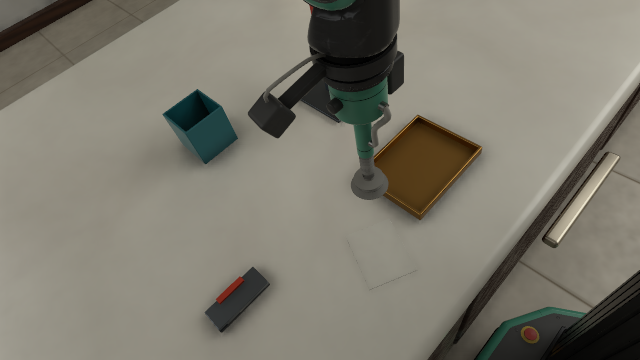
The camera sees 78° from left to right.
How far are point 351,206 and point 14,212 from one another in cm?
70.0

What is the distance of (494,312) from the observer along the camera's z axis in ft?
4.619

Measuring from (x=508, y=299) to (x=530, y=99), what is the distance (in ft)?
3.060

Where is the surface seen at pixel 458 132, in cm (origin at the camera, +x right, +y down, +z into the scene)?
(26.1, -9.0, 74.0)

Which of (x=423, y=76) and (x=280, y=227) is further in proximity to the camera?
(x=423, y=76)

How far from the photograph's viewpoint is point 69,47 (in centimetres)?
301.6

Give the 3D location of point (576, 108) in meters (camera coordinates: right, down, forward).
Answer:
(0.474, -0.132, 0.727)

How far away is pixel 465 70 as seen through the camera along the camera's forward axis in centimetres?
83.3

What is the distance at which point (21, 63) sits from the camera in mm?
2998

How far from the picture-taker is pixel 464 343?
1366mm

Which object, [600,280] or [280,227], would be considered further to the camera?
[600,280]

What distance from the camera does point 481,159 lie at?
2.286ft

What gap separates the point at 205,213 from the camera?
0.730 meters

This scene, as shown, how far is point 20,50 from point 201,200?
3373 millimetres

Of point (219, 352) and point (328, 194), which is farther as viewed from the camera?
point (328, 194)

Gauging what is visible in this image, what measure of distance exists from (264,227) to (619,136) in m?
1.793

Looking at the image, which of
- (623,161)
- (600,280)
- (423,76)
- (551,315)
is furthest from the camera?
(623,161)

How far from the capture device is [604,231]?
151.0cm

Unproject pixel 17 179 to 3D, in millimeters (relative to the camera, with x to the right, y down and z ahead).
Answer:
(-671, -1, 871)

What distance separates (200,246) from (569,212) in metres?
0.921

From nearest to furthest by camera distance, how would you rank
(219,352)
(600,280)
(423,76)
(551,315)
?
(219,352), (423,76), (551,315), (600,280)

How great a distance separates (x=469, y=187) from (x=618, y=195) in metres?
1.320

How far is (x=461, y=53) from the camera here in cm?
86.6
